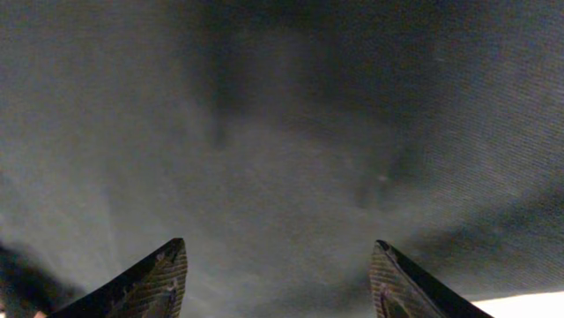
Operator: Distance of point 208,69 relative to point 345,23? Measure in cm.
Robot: Close to 4.9 centimetres.
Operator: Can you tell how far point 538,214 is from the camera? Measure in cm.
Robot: Approximately 8.7 centimetres.
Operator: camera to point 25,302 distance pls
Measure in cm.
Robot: Around 32.7 centimetres.
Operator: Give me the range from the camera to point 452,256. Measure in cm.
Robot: 10.7 centimetres from the camera.
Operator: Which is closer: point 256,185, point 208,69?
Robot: Point 208,69, by the look of it.
